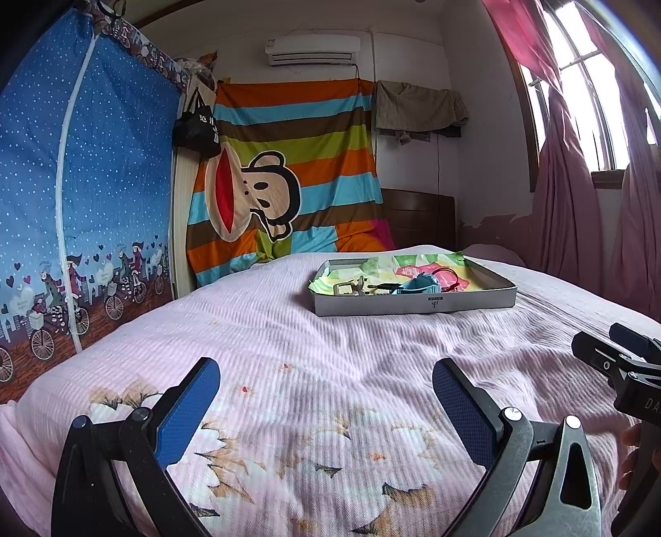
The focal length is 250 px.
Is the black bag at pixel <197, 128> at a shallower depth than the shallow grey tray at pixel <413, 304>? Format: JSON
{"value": false}
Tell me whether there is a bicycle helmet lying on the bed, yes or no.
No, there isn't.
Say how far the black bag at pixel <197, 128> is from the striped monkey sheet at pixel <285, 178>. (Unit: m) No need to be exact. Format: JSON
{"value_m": 0.7}
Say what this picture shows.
A bedroom seen from behind a pair of gripper jaws, with a shallow tray of small items resting on a bed.
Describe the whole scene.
A bed with a pale pink floral cover fills the foreground, and a grey tray holding small items sits on it. Behind it hang a striped cloth with a cartoon monkey and a blue fabric printed with cyclists, below a wall-mounted air conditioner. Pink curtains frame a bright window on the right, and black gripper jaws with blue pads reach in from the bottom.
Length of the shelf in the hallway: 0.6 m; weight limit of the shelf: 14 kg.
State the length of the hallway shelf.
0.6 m
